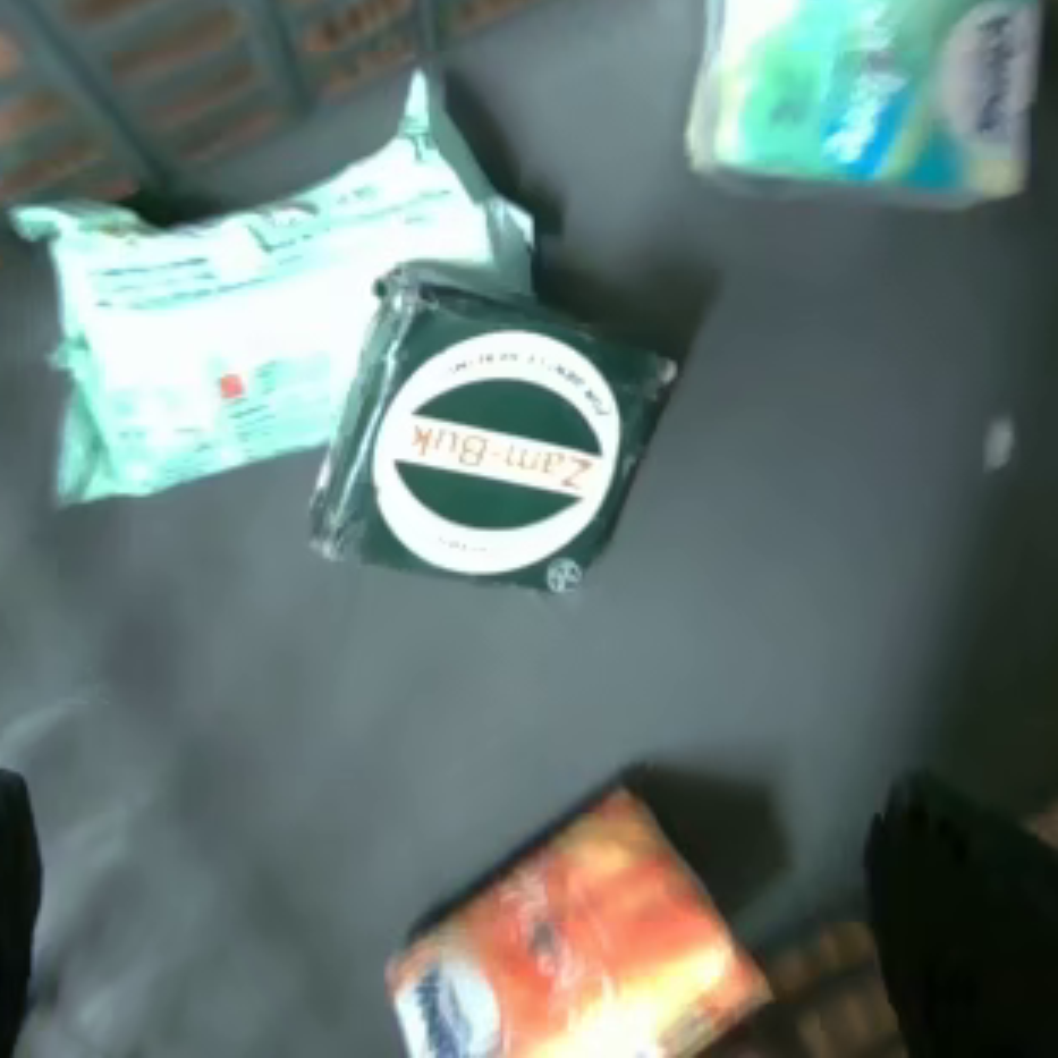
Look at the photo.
Q: Checking: how far is the pale green packet at column 216, row 311 from my camera right now? [inches] Roughly is fine.
A: 9
Q: Looking at this photo, what's the depth of the dark green box? [inches] Roughly is fine.
A: 9
Q: 3.9 inches of clearance, enough for the dark green box? Reply YES or NO.
A: YES
